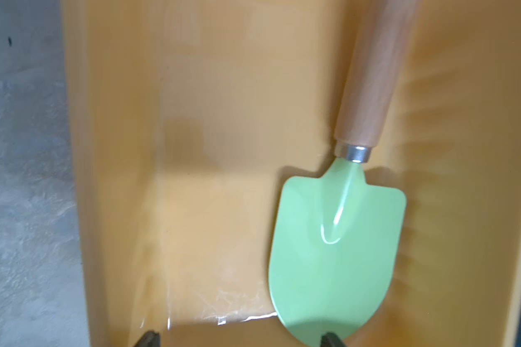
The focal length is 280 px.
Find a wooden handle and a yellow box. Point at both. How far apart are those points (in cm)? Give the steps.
Wooden handle: pixel (384, 32), depth ≈ 12.4 cm
Yellow box: pixel (210, 35), depth ≈ 12.8 cm
Offset in the image plane ≈ 7.8 cm
Depth offset = 12.8 − 12.4 = 0.4 cm
Distance = √(offset in the image plane² + depth offset²) = √(7.8² + 0.4²) = 7.8 cm
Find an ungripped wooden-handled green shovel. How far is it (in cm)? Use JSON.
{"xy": [340, 217], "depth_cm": 15.1}
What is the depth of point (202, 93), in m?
0.13
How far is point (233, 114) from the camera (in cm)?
13.5
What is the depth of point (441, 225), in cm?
13.4
